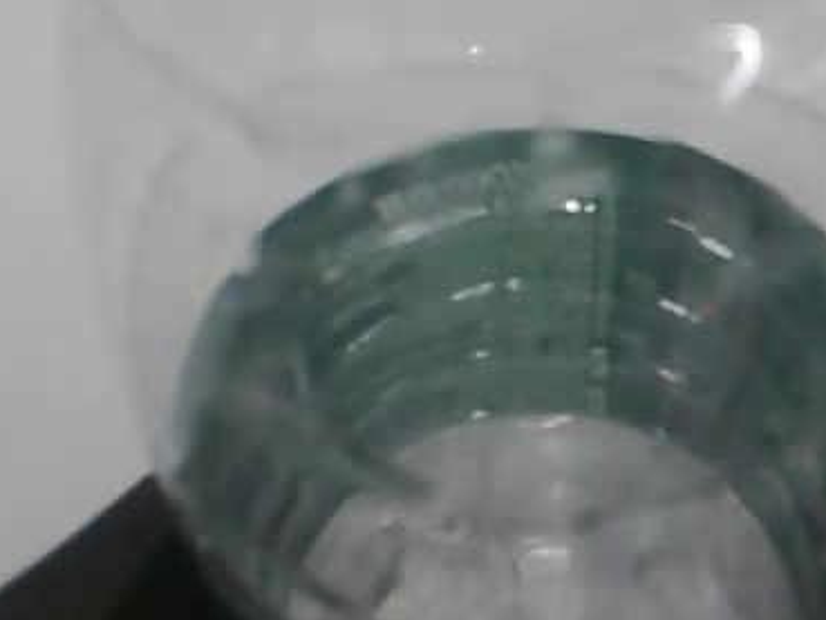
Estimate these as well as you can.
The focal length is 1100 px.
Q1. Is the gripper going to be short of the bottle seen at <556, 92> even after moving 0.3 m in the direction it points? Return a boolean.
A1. False

